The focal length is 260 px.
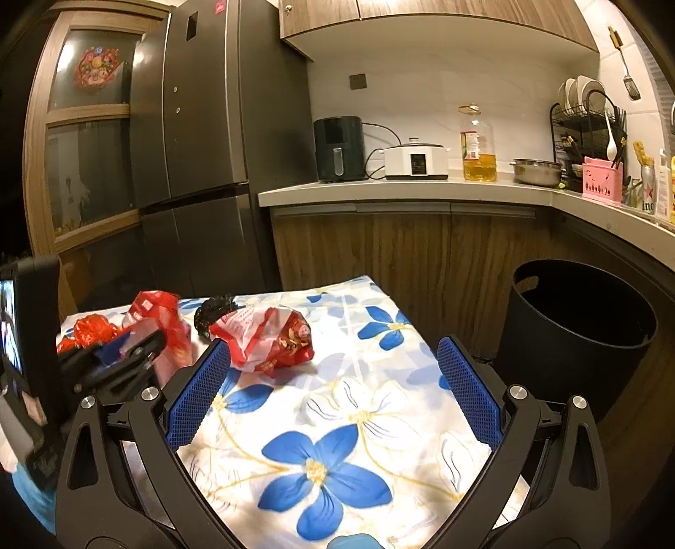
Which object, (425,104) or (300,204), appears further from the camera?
(425,104)

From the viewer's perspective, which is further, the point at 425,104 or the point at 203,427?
the point at 425,104

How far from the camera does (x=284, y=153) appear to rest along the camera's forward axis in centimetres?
100.0

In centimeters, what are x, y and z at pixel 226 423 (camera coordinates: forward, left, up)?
(18.0, 9.4, -13.5)

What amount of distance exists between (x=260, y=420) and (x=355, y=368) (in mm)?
116

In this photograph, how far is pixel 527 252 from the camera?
2.111 feet

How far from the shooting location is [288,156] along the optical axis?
1030 mm

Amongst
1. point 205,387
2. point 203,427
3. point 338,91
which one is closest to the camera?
point 205,387

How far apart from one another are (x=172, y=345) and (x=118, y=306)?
1.209 m

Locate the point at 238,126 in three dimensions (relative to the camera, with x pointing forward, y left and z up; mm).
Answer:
(711, 317, 469)

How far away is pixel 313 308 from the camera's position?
40.0cm

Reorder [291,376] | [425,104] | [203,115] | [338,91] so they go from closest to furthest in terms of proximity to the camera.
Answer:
[291,376]
[203,115]
[425,104]
[338,91]

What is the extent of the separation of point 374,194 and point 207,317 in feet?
1.957

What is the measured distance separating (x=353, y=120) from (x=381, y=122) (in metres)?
0.207

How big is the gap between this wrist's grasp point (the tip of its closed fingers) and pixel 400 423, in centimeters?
12.3

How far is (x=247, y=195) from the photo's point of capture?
0.807 m

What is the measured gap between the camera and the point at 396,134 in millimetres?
1122

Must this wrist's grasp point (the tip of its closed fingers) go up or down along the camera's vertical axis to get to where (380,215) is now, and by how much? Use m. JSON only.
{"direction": "up", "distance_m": 0.200}

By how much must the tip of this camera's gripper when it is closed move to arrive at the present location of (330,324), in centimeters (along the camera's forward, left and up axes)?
(22.2, 0.6, -4.1)

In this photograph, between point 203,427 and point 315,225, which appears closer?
point 203,427

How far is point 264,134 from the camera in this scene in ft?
2.796

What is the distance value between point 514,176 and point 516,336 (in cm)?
106.4

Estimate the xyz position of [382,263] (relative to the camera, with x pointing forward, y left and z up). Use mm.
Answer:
(822, -154, 15)

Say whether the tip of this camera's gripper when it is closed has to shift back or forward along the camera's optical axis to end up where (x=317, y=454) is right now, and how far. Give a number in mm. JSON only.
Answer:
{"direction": "forward", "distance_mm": 29}

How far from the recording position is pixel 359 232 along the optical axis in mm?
810

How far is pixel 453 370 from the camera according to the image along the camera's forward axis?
0.092m

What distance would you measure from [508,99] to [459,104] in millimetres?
292
